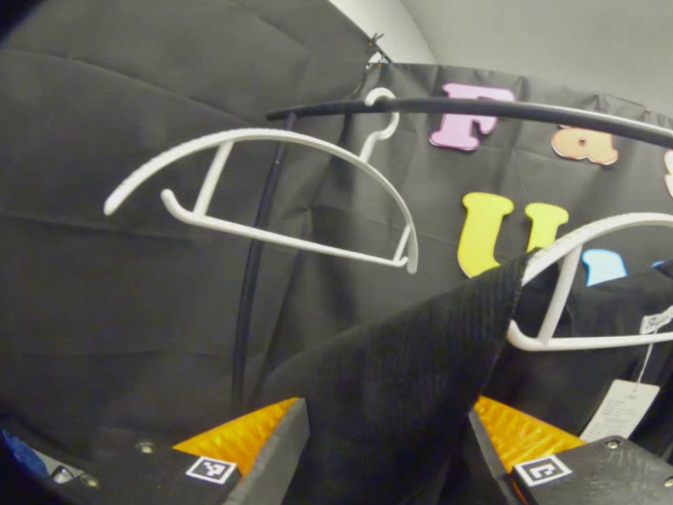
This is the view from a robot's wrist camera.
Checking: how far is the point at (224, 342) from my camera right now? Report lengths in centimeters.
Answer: Estimated at 98.2 cm.
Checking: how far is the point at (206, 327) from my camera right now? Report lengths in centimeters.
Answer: Estimated at 91.8 cm.
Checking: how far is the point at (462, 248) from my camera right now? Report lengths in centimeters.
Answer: Estimated at 85.2 cm.
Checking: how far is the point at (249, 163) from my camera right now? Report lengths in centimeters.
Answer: Estimated at 89.6 cm.
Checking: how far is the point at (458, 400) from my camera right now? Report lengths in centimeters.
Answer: Estimated at 10.4 cm.
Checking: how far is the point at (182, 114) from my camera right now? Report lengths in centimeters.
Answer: Estimated at 68.0 cm.
